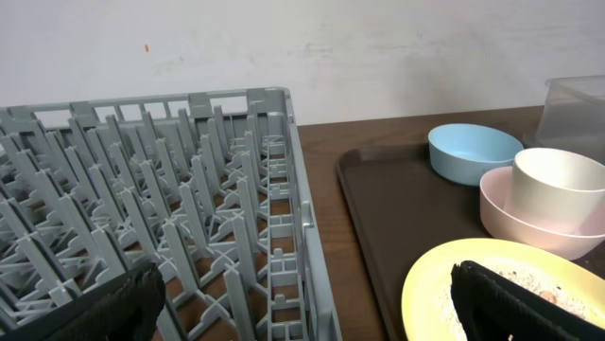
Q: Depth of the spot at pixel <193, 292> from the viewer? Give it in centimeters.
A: 28.4 centimeters
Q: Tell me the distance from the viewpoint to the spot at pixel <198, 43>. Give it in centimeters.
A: 53.0 centimeters
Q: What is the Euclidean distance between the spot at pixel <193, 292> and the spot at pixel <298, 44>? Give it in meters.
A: 0.441 meters
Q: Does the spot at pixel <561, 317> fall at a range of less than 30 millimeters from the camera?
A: no
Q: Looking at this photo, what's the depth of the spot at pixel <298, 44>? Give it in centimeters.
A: 54.9 centimeters
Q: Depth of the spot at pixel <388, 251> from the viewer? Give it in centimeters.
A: 32.2 centimeters
